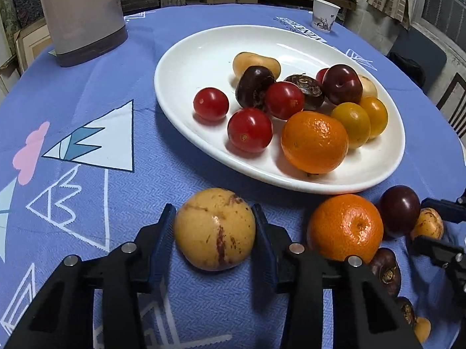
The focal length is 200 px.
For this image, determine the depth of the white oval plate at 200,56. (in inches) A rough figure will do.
The camera sees the white oval plate at 200,56 at a depth of 9 in.
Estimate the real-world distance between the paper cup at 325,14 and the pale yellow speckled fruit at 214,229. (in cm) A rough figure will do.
distance from the paper cup at 325,14 to the pale yellow speckled fruit at 214,229 is roughly 54 cm
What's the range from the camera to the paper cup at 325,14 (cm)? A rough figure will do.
Along the camera's viewing axis, the paper cup at 325,14 is 35 cm out.
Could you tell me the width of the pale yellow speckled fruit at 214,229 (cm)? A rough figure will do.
The width across the pale yellow speckled fruit at 214,229 works out to 4 cm.
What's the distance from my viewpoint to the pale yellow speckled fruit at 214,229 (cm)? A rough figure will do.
Relative to the camera, the pale yellow speckled fruit at 214,229 sits at a depth of 9 cm.
